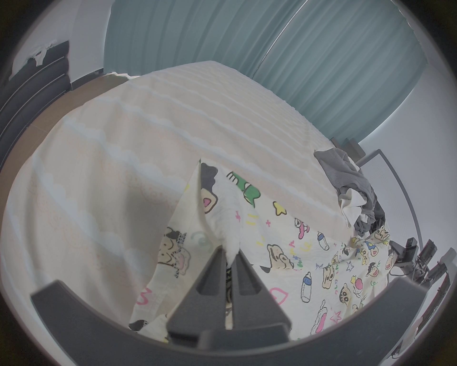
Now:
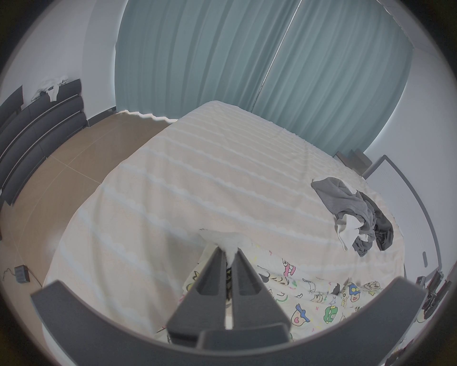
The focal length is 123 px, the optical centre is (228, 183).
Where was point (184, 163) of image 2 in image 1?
[171, 98]
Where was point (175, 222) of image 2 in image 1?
[146, 157]
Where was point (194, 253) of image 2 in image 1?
[172, 205]
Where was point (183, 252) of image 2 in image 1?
[153, 202]
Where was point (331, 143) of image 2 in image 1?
[328, 126]
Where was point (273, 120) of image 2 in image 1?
[274, 90]
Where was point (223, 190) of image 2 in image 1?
[221, 130]
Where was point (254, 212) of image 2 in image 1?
[260, 162]
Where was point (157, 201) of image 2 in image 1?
[125, 130]
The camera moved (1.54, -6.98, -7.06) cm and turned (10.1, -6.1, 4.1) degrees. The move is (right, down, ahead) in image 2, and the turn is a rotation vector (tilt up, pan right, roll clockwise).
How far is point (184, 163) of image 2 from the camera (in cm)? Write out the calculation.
In image 1: (171, 98)
Lens distortion: too large to triangulate
Depth by eye: about 30.5 cm
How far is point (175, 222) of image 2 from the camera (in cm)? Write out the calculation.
In image 1: (146, 157)
Lens distortion: too large to triangulate
Depth by eye: about 20.2 cm
